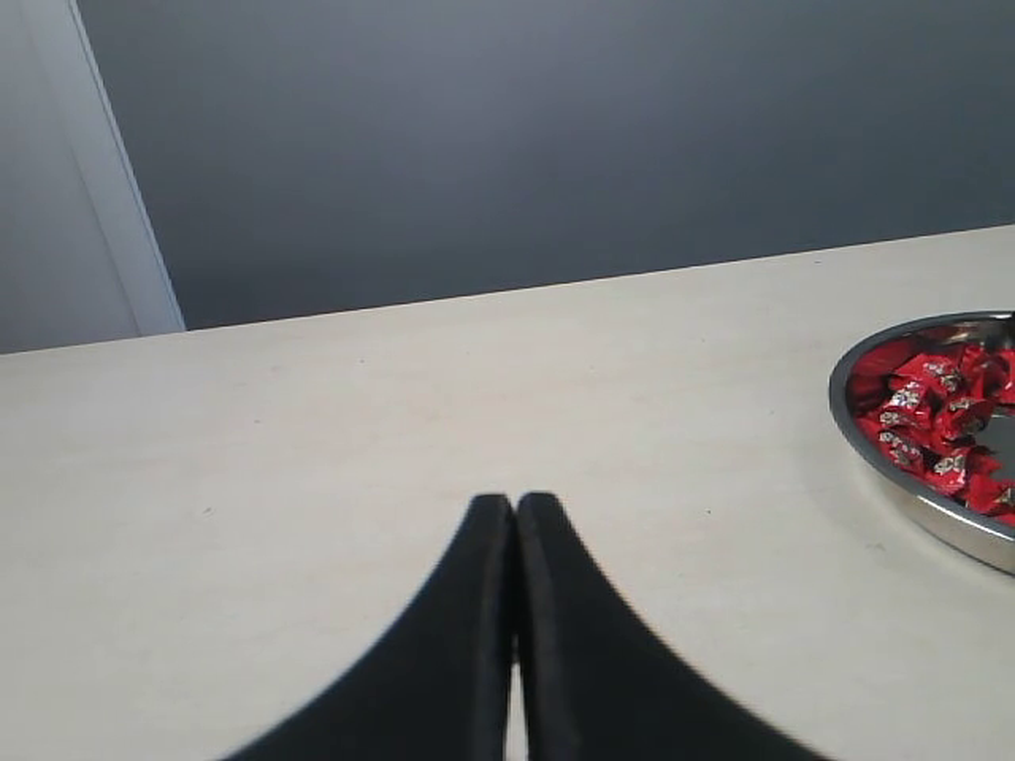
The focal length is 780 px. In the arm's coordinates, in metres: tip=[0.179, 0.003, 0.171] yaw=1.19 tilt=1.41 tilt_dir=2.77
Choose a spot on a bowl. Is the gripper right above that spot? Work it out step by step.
Bowl: at (971, 531)
Going straight down, the gripper lands: below the image
Error right in the image ≈ 0.198 m
Error up in the image ≈ 0.180 m
Image right, in the arm's axes = (cos(yaw), sin(yaw)) = (cos(1.19), sin(1.19)) = (0.372, 0.928)
Image up, in the arm's axes = (-sin(yaw), cos(yaw)) = (-0.928, 0.372)
Move = error right × image right + error up × image up = 0.198 × (0.372, 0.928) + 0.180 × (-0.928, 0.372) = (-0.093, 0.251) m
Target = tip + move = (0.179, 0.003) + (-0.093, 0.251) = (0.086, 0.254) m
Distance to move = √((-0.093)² + 0.251²) = 0.268 m
Lined up (within 0.02 m)? 0.268 ≥ 0.02, so no
